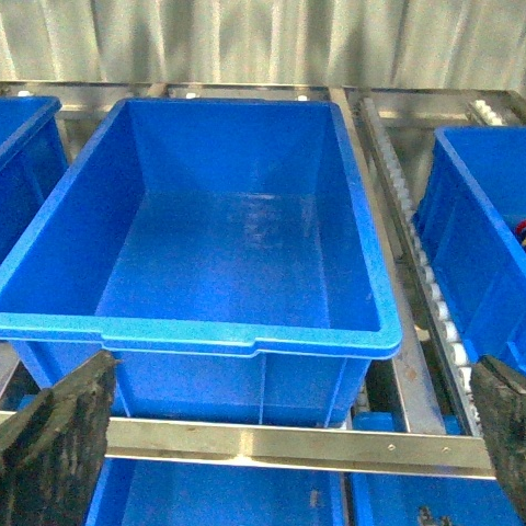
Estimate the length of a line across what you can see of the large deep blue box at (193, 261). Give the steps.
Physical span ~ 35.8 cm
Edges: (7, 258), (386, 266)
Span in the image = sqrt((386 - 7)**2 + (266 - 258)**2) = 379 px
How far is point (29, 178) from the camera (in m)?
0.622
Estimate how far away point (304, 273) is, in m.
0.640
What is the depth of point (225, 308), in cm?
58.4
